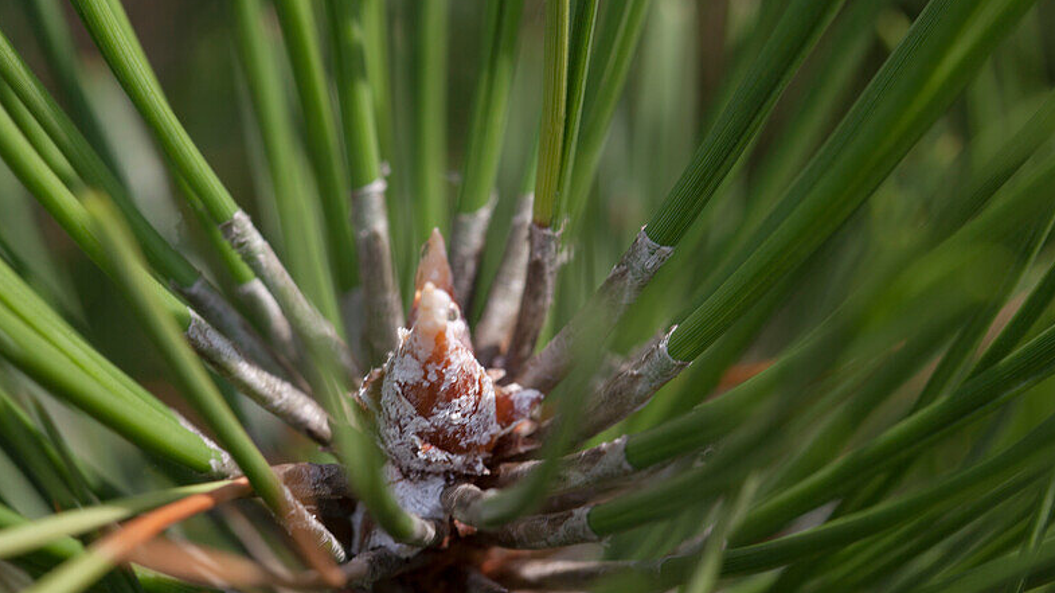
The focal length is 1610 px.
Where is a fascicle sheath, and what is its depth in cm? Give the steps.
Position in the image: (375, 268)
Opposite edges: (367, 183), (385, 355)
Apparent size = √((385 - 367)² + (355 - 183)²) = 173 px
True size ≈ 1.1 cm
Distance from the camera = focal length × true size / apparent size = 1610 × 1.1 / 173 = 10.2 cm
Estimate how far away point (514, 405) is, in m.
0.10
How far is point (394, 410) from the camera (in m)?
0.09
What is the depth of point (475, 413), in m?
0.10
